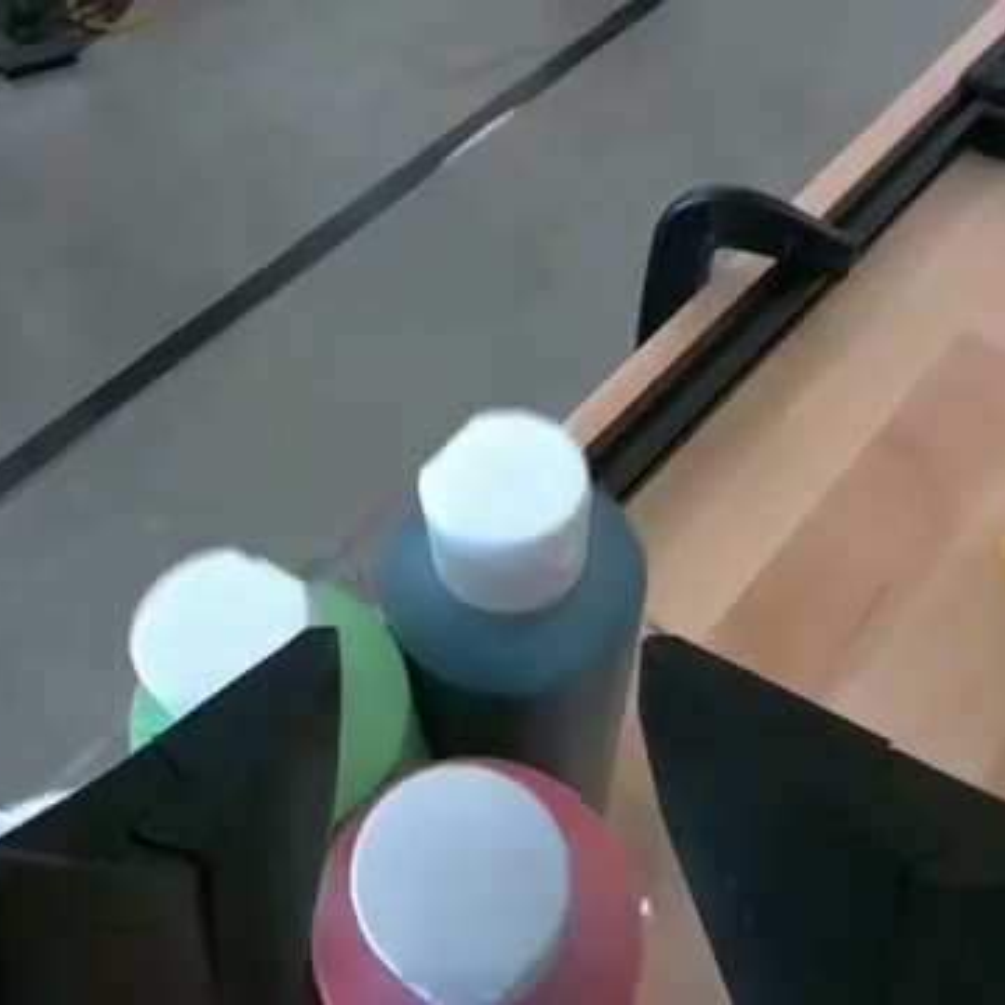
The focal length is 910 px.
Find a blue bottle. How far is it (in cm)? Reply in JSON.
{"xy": [509, 570], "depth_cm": 14.4}
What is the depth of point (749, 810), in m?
0.078
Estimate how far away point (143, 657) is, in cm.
13.1
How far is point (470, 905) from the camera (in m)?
0.107
